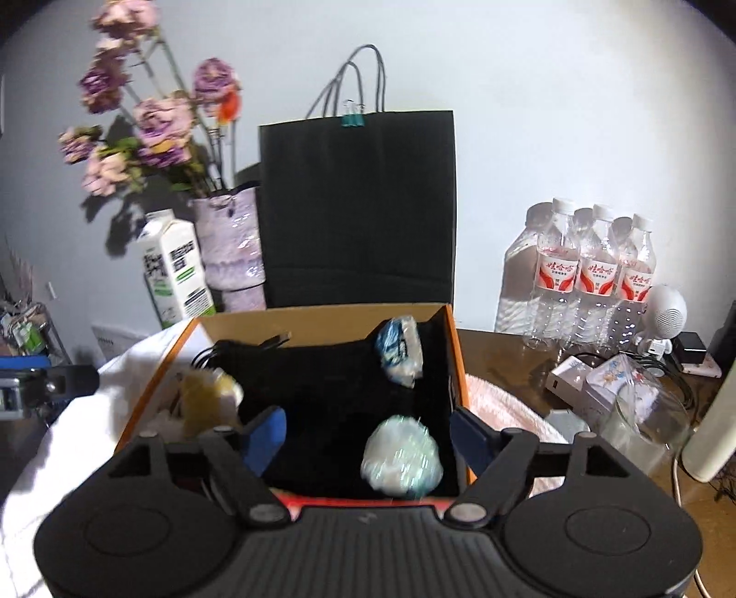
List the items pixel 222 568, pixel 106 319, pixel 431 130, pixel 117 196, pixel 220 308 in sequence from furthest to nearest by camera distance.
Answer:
pixel 106 319
pixel 117 196
pixel 220 308
pixel 431 130
pixel 222 568

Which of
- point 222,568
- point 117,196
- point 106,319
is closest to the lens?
point 222,568

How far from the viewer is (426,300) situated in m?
0.410

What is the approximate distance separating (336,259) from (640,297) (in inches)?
17.02

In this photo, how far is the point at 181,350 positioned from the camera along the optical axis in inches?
14.72

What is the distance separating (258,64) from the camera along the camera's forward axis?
0.388m

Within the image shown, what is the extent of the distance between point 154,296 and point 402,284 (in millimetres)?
405

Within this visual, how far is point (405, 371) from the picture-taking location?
346 millimetres

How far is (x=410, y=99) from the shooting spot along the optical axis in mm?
377

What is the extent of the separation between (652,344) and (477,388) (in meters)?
0.327

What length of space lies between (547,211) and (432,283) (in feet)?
0.660

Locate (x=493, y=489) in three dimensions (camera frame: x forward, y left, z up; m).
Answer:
(0.063, -0.026, -0.033)

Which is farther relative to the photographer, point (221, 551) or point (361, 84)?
point (361, 84)

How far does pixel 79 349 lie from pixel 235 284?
1.295 metres

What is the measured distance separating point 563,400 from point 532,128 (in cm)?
35.3

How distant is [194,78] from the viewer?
270mm

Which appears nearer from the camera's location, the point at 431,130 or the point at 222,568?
the point at 222,568

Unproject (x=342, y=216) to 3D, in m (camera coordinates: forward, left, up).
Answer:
(0.398, 0.033, 0.140)

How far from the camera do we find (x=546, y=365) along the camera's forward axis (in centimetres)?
44.1

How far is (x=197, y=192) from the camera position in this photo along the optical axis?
0.416 metres

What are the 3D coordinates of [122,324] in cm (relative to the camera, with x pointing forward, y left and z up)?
(88.1, 78.6, 2.2)

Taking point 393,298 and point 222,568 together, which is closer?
point 222,568

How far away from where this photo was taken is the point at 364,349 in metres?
0.390
